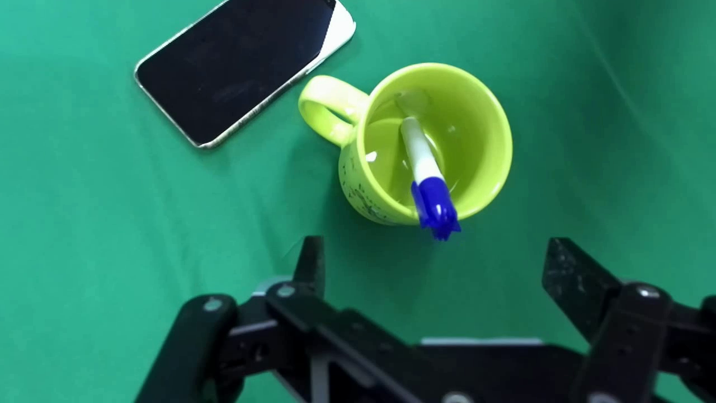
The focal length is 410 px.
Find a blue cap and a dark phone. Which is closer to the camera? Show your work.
Blue cap: pixel (431, 193), depth ~ 20.3 cm
Dark phone: pixel (220, 69), depth ~ 28.5 cm
Depths: 20.3 < 28.5
Answer: blue cap
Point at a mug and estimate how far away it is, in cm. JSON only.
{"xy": [461, 116], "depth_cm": 25.4}
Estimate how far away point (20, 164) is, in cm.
26.5
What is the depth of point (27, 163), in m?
0.265
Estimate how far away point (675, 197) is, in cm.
34.7
